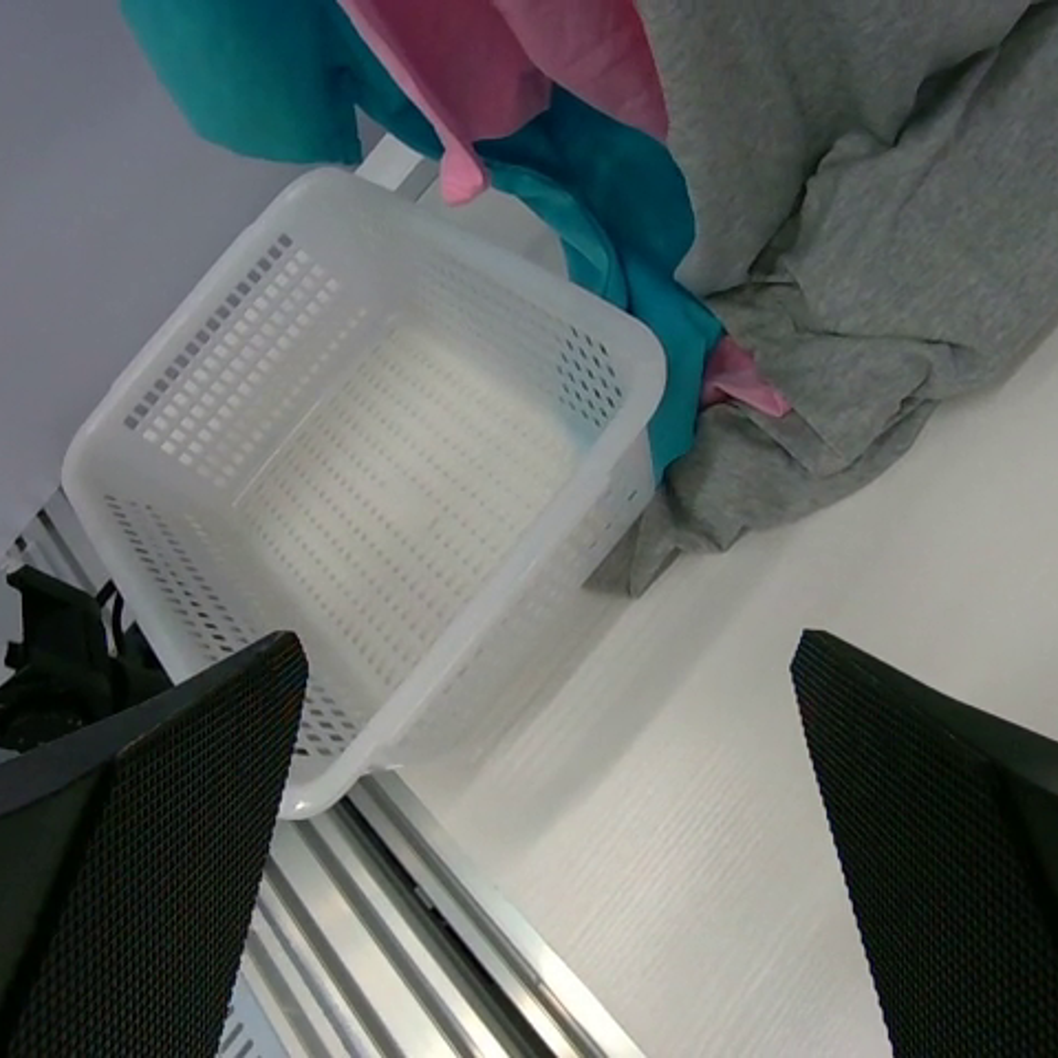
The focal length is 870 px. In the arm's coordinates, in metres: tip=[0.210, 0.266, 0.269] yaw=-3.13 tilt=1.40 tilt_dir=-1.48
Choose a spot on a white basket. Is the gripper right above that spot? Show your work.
White basket: pixel (375, 446)
Spot straight below the gripper: (837, 858)
Offset right in the picture ≈ -0.248 m
Offset up in the picture ≈ 0.274 m
Picture right, in the arm's axes = (cos(yaw), sin(yaw)) = (cos(-3.13), sin(-3.13)) = (-1.000, -0.012)
Picture up, in the arm's axes = (-sin(yaw), cos(yaw)) = (0.012, -1.000)
Move = offset right * picture right + offset up * picture up = -0.248 * (-1.000, -0.012) + 0.274 * (0.012, -1.000) = (0.251, -0.271) m
Target = tip + move = (0.210, 0.266) + (0.251, -0.271) = (0.461, -0.005) m
Distance to move = sqrt(0.251^2 + (-0.271)^2) = 0.369 m
Lined up (within 0.02 m)? 0.369 >= 0.02, so no
